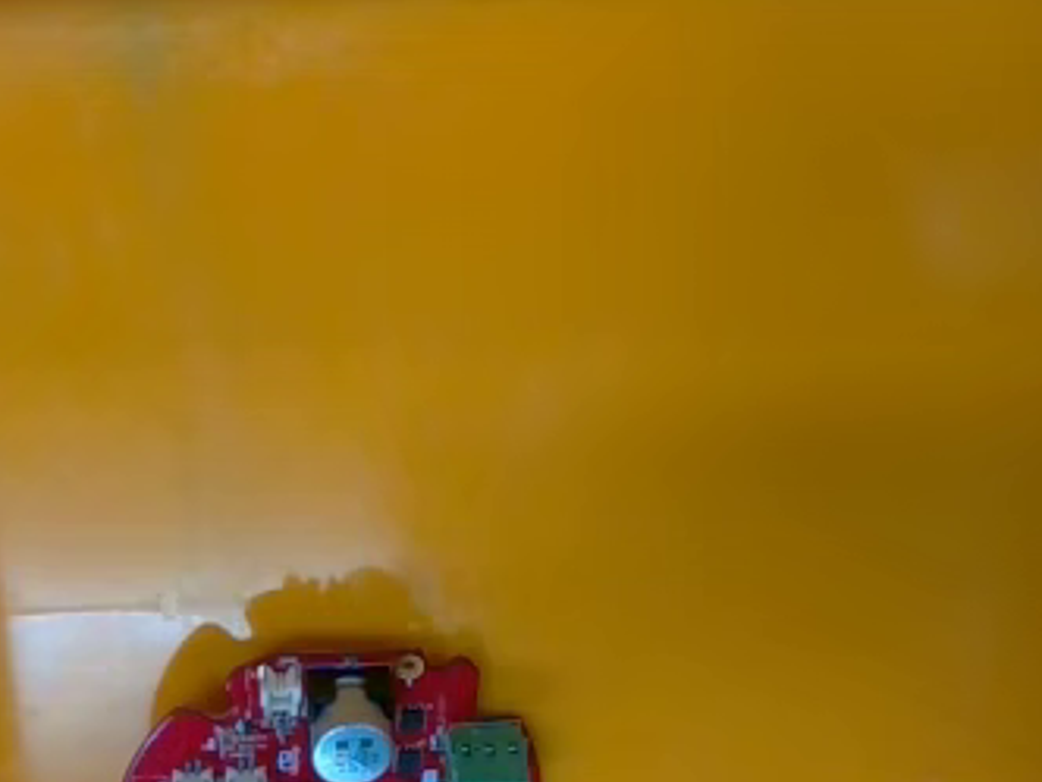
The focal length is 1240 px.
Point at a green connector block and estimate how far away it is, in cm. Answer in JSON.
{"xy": [491, 764], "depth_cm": 25.8}
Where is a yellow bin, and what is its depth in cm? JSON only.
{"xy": [808, 205], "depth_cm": 22.3}
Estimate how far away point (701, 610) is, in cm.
25.5
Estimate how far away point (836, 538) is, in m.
0.25
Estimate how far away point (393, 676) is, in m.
0.25
